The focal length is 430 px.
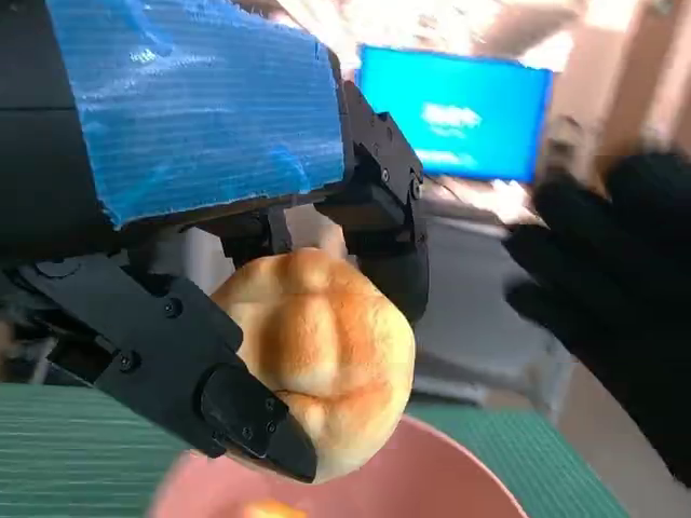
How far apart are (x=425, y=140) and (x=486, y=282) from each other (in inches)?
20.68

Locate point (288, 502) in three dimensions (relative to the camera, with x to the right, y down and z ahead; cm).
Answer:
(-3.9, 16.8, 29.4)

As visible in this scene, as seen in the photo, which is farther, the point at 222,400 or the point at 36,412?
the point at 36,412

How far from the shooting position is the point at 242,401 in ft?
0.34

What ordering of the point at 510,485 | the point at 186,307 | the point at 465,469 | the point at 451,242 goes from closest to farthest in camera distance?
1. the point at 186,307
2. the point at 465,469
3. the point at 510,485
4. the point at 451,242

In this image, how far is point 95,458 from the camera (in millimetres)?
345

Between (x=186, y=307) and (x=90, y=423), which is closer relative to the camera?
(x=186, y=307)

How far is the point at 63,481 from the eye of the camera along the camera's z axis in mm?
318

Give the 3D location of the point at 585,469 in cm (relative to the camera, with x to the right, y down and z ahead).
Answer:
(23.6, 20.4, 40.9)

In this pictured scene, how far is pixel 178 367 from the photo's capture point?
0.09 m

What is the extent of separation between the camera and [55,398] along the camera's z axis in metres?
0.41

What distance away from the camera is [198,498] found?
0.24m

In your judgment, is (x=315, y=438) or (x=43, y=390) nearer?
(x=315, y=438)

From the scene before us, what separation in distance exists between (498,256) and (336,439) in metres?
0.97

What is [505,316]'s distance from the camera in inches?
42.30

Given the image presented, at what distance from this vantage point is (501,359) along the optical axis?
1.13 metres

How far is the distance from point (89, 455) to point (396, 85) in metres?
1.20

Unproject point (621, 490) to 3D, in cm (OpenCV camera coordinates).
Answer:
(92.3, 76.2, 139.6)

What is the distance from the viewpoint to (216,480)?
255 millimetres

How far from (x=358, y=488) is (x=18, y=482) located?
0.25 meters

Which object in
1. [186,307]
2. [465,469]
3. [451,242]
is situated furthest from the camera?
[451,242]

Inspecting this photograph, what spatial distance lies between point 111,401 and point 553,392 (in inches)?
46.55

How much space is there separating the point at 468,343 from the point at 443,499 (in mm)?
850
